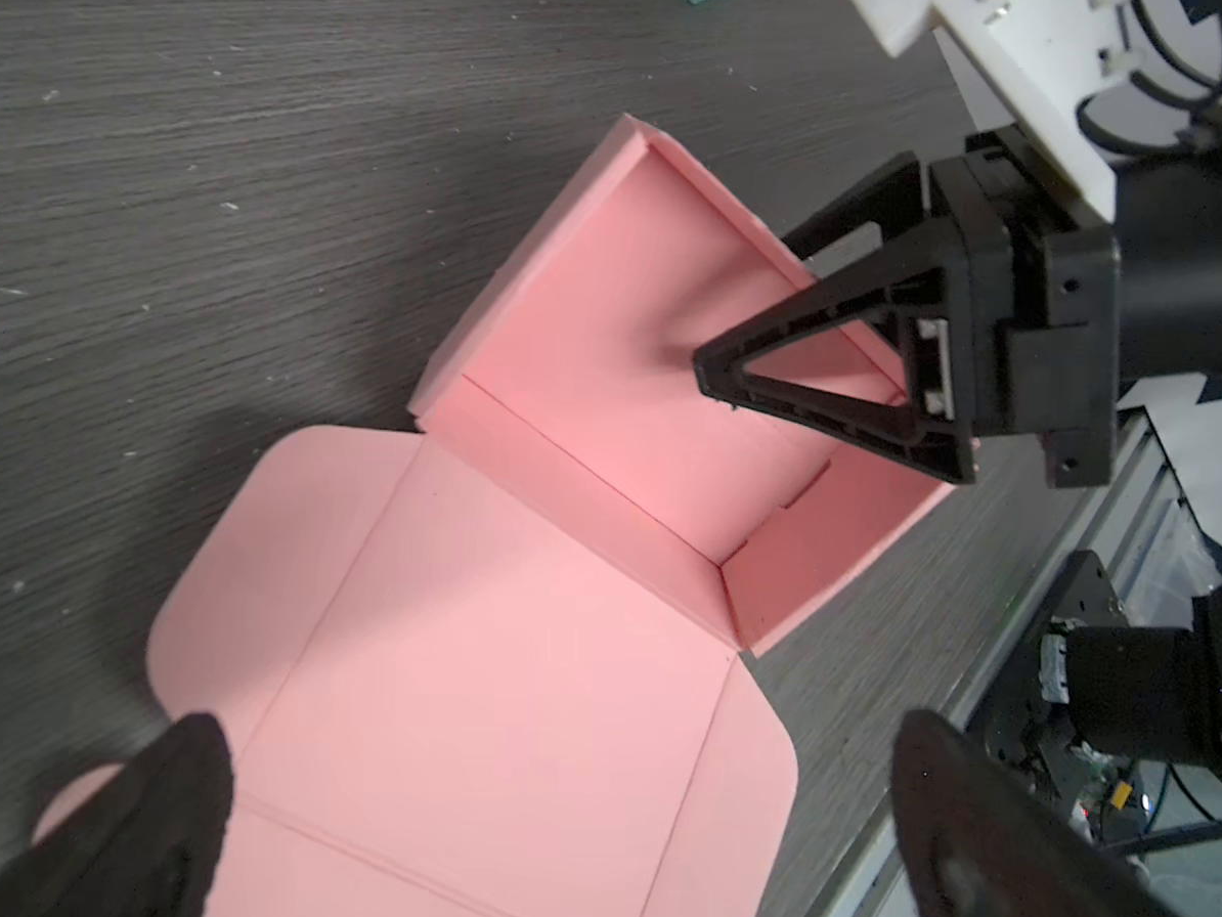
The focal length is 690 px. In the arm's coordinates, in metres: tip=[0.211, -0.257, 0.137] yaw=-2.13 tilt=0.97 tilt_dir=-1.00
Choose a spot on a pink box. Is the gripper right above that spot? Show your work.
Pink box: pixel (462, 614)
Spot straight below the gripper: (323, 710)
Offset right in the picture ≈ 0.034 m
Offset up in the picture ≈ 0.023 m
Picture right, in the arm's axes = (cos(yaw), sin(yaw)) = (cos(-2.13), sin(-2.13)) = (-0.531, -0.848)
Picture up, in the arm's axes = (-sin(yaw), cos(yaw)) = (0.848, -0.531)
Move = offset right · picture right + offset up · picture up = 0.034 · (-0.531, -0.848) + 0.023 · (0.848, -0.531) = (0.001, -0.041) m
Target = tip + move = (0.211, -0.257) + (0.001, -0.041) = (0.212, -0.298) m
Distance to move = √(0.001² + (-0.041)²) = 0.041 m
Lined up (within 0.02 m)? 0.041 ≥ 0.02, so no
